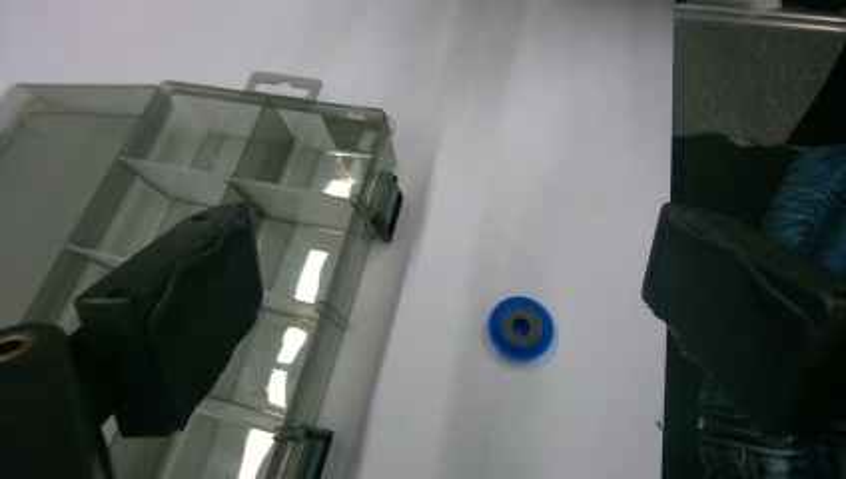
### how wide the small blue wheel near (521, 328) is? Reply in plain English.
The small blue wheel near (521, 328) is roughly 2.8 centimeters across.

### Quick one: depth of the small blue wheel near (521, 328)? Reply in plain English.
The range from the camera to the small blue wheel near (521, 328) is 19.5 centimeters.

